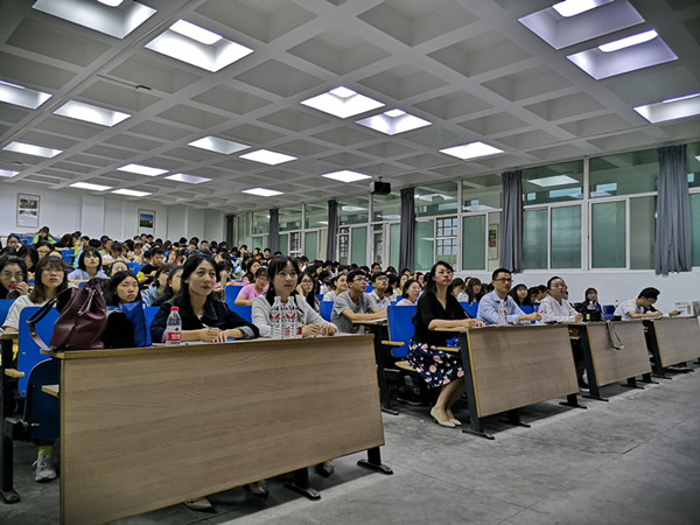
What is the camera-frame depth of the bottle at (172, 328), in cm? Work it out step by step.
Opposite edges: (174, 306), (172, 345)
Physical size parallel to the image plane ~ 16.7 cm
Size in the image = sqrt((174 - 172)**2 + (345 - 306)**2) = 39 px
Focal length ~ 530 px
Depth = focal length * physical size / size in the image = 530 * 16.7 / 39 = 226.9 cm
